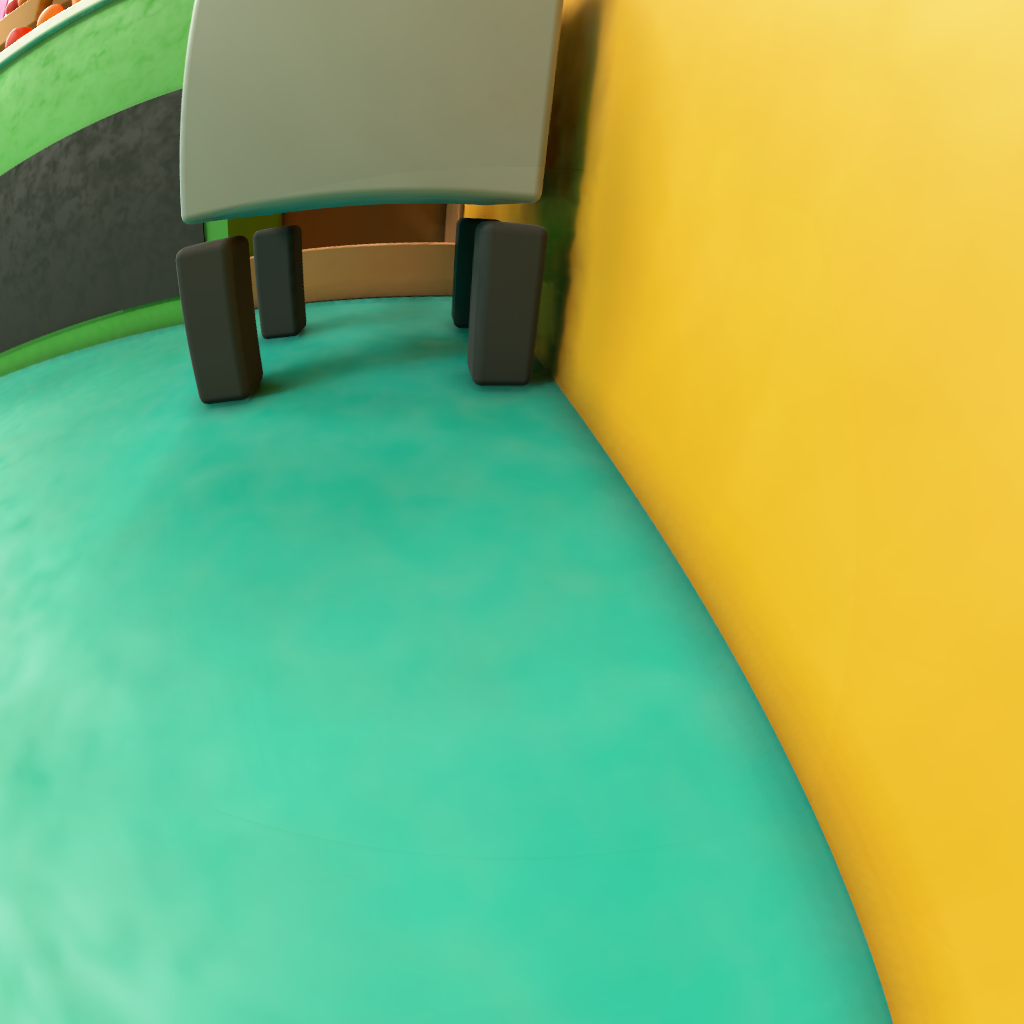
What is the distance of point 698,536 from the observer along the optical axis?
0.735 feet

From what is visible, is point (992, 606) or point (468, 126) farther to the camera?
point (468, 126)

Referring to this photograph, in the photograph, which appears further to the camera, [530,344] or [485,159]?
[530,344]

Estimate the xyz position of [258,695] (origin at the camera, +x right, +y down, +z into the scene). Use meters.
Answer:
(-0.108, 0.078, 0.154)

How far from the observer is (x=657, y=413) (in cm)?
25.7

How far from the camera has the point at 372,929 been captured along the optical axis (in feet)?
0.299

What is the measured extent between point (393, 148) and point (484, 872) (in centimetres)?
44.2

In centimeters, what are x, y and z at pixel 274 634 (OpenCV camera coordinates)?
(-11.1, 5.7, 18.0)

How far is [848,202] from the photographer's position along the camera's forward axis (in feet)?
0.318

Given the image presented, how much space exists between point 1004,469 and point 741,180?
16.8cm

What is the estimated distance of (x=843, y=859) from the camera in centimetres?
10.1

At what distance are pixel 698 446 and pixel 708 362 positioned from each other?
0.045 m

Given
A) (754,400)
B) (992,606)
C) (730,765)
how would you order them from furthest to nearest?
(754,400)
(730,765)
(992,606)

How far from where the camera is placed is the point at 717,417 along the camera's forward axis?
0.200 meters

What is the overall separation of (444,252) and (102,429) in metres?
0.636

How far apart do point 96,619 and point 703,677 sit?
0.320 metres

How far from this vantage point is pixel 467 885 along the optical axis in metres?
0.109

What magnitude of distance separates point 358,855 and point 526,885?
58 mm

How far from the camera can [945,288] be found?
0.072m

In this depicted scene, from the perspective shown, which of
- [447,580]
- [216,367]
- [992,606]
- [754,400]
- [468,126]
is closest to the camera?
[992,606]

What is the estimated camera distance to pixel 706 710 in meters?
0.169

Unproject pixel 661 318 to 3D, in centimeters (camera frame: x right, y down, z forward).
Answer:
(9.1, -11.7, 23.9)

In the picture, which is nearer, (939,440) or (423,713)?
(939,440)
